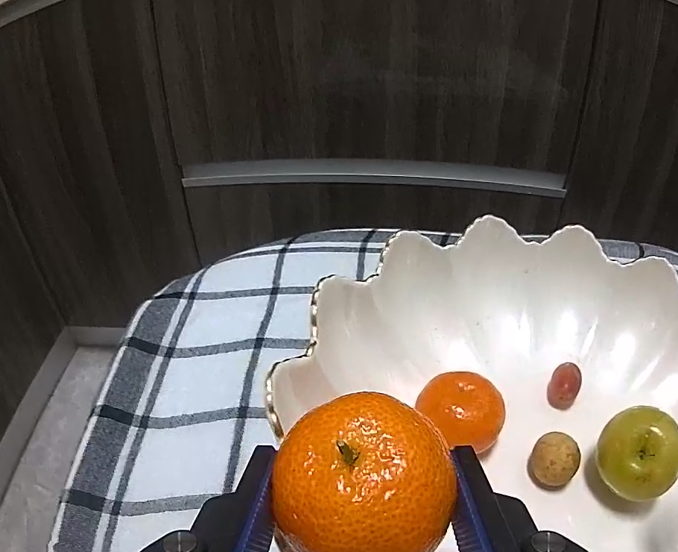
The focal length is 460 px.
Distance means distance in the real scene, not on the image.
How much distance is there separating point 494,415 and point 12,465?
925mm

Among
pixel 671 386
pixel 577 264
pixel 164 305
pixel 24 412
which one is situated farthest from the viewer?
pixel 24 412

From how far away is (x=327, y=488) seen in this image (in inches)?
3.51

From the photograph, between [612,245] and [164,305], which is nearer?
[164,305]

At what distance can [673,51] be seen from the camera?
0.46 meters

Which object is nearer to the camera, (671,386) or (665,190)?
(671,386)

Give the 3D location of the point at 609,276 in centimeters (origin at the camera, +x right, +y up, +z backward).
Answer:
(17.7, 0.5, -26.4)

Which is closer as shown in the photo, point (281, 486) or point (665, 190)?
point (281, 486)

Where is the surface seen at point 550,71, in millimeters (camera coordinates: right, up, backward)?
(278, 286, -530)

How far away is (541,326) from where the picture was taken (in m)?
0.27

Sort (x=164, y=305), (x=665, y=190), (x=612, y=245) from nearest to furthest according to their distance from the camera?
1. (x=164, y=305)
2. (x=612, y=245)
3. (x=665, y=190)

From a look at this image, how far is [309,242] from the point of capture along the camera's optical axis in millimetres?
382

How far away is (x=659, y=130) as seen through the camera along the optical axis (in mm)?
543

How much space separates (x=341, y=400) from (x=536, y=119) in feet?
1.96

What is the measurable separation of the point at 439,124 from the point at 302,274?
369mm

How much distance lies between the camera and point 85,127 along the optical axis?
624 mm

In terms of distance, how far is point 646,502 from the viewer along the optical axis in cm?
17.9

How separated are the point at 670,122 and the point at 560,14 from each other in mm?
238

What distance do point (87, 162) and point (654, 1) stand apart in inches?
34.66

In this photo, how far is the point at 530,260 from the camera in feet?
0.91

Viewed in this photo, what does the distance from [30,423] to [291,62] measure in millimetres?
843

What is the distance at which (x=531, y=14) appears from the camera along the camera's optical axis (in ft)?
1.59

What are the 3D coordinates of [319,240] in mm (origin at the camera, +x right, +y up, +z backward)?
(-17, 30, -382)
